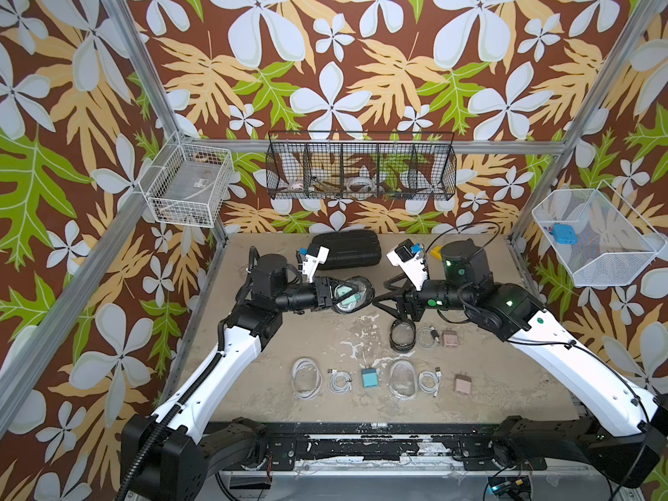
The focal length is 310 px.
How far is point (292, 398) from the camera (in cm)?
84.4
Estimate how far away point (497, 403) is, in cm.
83.9
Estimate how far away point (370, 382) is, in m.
0.85
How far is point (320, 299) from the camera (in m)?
0.62
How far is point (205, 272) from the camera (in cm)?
115.5
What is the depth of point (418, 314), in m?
0.58
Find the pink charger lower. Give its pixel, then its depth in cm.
(463, 382), 85.5 cm
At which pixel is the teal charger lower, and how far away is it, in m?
(370, 376), 0.864 m
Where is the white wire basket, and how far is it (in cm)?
(189, 185), 87.0 cm
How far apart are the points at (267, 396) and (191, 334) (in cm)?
37.0
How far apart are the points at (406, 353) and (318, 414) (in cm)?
30.7
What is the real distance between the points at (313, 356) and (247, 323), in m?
0.41
